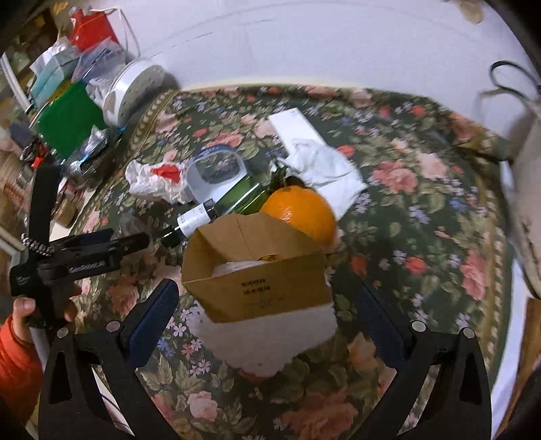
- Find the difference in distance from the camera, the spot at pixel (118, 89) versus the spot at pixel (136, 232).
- Around 7.7 cm
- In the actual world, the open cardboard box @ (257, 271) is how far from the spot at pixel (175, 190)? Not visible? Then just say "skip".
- Around 17.9 cm
